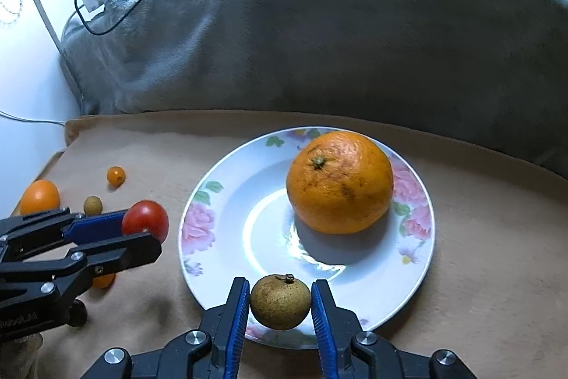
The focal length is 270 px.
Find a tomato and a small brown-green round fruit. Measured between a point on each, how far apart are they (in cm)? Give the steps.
Tomato: pixel (144, 218), depth ≈ 14.3 cm
Small brown-green round fruit: pixel (280, 301), depth ≈ 10.9 cm
Difference in the image plane ≈ 8.5 cm
Depth difference = 14.3 − 10.9 = 3.4 cm
Straight-line distance = √(difference in the image plane² + depth difference²) = √(8.5² + 3.4²) = 9.2 cm
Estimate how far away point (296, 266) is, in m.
0.186
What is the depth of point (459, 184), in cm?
18.7
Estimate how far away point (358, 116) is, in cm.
24.0
